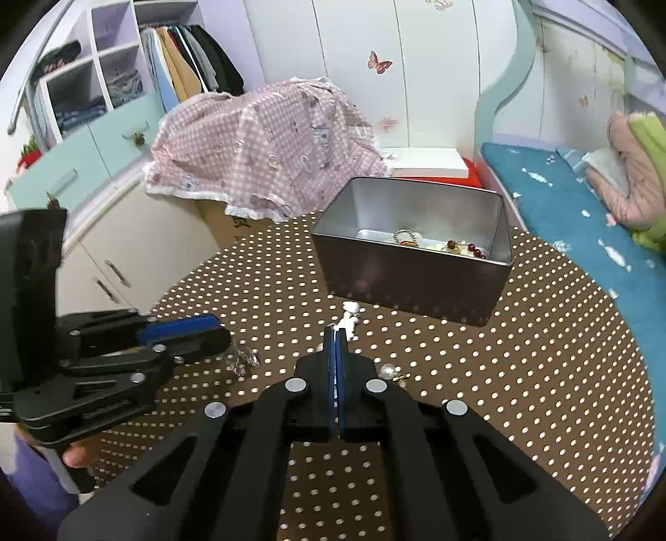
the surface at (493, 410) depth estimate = 5 in
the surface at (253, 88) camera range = 43 in
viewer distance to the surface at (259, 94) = 30 in
